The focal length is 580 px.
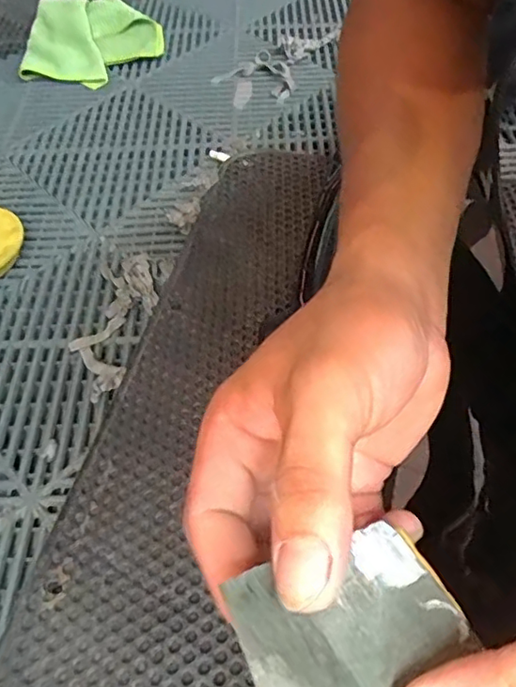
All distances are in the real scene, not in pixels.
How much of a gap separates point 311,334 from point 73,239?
0.455 m

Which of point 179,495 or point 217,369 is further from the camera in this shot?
point 217,369

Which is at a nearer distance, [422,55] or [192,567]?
[422,55]

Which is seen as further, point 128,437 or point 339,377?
point 128,437

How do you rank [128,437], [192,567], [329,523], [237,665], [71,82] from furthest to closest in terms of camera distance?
[71,82], [128,437], [192,567], [237,665], [329,523]

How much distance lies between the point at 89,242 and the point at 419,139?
0.401m

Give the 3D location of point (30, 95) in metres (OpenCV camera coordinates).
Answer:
(-0.293, -0.320, 0.720)

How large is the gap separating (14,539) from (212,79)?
1.934 feet

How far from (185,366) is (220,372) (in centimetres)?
2.9

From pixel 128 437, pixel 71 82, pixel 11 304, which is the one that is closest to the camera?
pixel 128 437

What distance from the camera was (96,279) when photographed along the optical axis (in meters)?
0.553

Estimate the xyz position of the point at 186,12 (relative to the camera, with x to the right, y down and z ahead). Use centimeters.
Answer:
(-10.9, -50.4, 84.3)

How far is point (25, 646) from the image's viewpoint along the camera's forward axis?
364 mm

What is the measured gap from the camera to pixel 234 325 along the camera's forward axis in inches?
19.45

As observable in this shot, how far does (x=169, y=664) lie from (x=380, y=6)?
39.5 centimetres

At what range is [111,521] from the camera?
16.03 inches

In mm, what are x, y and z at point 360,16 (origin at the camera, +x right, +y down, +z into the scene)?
(58, -184, 312)

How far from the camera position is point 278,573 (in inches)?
6.42

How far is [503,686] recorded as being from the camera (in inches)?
5.71

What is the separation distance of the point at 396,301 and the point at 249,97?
59.7cm

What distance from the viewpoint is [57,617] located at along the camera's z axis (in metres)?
0.373

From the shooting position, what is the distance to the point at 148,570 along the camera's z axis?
388mm

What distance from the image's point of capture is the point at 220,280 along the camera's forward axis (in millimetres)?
525
